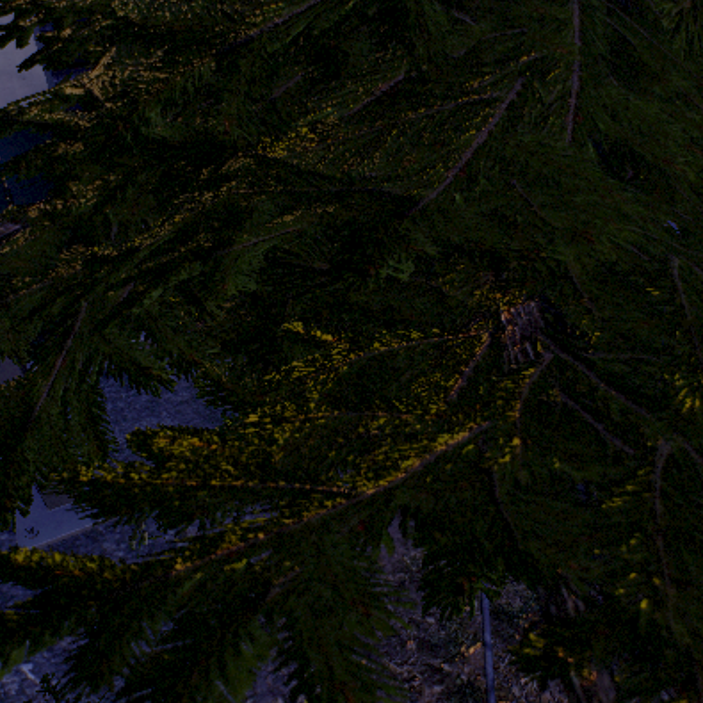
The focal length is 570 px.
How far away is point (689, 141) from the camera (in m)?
1.53

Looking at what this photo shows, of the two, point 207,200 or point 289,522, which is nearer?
point 289,522

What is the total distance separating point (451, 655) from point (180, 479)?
97.1 inches

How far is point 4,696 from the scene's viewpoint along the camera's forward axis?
2.39 meters

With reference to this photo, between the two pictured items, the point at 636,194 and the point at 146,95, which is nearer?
the point at 636,194

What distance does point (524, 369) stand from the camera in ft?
2.80

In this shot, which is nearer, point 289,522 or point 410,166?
point 289,522

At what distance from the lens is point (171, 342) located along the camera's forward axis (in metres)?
1.84

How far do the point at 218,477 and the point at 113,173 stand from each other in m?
1.73

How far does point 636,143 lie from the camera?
146 centimetres

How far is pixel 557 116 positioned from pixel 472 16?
0.51 metres

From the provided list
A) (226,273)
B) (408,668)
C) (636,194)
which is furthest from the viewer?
(408,668)

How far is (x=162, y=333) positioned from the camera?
6.06ft

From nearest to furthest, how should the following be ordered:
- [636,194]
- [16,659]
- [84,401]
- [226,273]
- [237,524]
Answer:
1. [16,659]
2. [237,524]
3. [226,273]
4. [636,194]
5. [84,401]

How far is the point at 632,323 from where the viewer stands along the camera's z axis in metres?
0.92

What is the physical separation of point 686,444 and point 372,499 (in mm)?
405

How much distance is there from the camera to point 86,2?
332cm

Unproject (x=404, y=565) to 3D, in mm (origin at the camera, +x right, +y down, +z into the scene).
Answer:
(283, 1155, 3019)

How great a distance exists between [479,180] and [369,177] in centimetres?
26

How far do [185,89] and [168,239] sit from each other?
444 millimetres

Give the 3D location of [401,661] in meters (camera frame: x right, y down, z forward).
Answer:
(0.23, 1.49, 2.66)

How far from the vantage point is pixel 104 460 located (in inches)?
65.7

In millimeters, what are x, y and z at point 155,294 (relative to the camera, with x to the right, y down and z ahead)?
(-383, -108, 1103)
